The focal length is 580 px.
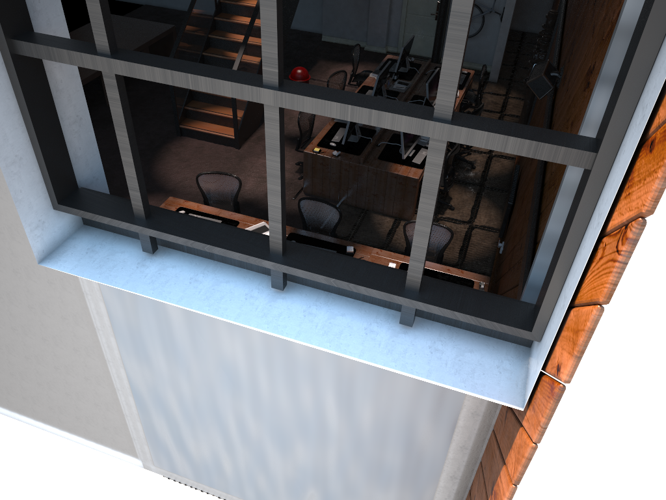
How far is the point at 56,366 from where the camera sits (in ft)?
15.5

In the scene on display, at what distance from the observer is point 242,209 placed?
27.9 feet

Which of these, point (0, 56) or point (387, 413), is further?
point (387, 413)

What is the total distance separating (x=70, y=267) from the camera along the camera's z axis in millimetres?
2817

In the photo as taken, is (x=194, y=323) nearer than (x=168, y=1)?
Yes

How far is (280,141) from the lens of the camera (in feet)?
7.24

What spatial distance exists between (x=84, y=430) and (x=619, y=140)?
16.9ft

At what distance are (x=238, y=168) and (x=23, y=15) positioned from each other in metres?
7.05

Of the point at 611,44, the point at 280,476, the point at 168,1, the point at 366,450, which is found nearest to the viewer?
the point at 611,44

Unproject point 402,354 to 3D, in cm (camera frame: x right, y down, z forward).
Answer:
(30, 45, 248)

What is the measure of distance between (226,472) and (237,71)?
3742 mm

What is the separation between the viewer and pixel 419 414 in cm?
348

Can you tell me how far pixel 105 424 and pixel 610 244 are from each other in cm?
472

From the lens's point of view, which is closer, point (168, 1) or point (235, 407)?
point (235, 407)

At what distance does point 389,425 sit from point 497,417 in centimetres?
71

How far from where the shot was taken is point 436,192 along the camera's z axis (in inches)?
82.6

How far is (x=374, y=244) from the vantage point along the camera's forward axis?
26.4ft

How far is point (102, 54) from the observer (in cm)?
222

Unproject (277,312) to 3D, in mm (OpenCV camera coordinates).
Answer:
(-255, 284, 2641)

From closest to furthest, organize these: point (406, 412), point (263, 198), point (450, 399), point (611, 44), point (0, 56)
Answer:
point (611, 44) → point (0, 56) → point (450, 399) → point (406, 412) → point (263, 198)

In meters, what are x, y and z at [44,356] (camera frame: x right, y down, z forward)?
(-2.34, 0.86, 4.69)

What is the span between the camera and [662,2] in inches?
57.9

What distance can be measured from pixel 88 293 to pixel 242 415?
4.52ft
